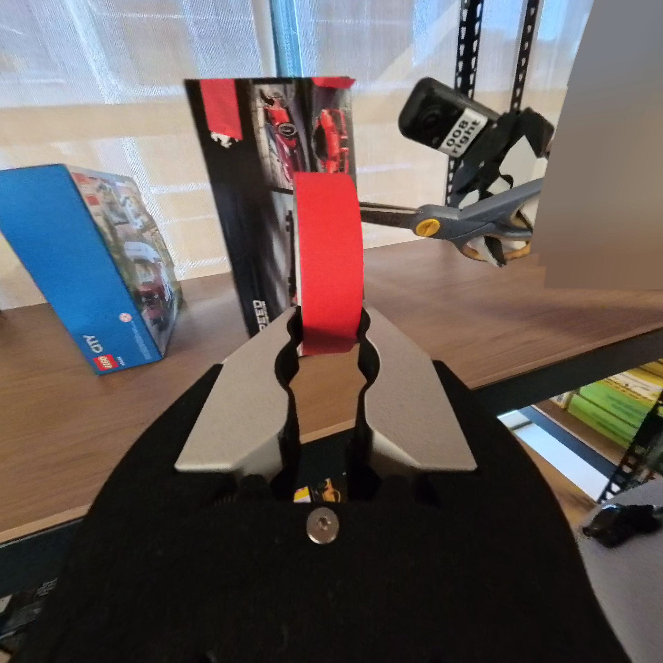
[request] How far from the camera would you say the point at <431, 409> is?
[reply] 7.7 centimetres.
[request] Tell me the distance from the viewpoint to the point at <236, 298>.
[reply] 55.5 centimetres.
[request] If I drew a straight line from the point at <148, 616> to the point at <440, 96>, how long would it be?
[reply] 34.1 centimetres.
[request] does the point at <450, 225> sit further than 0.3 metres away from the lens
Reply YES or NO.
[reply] NO.
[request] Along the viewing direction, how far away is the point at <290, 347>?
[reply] 10.3 centimetres.
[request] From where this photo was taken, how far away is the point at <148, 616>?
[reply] 4.1 centimetres.
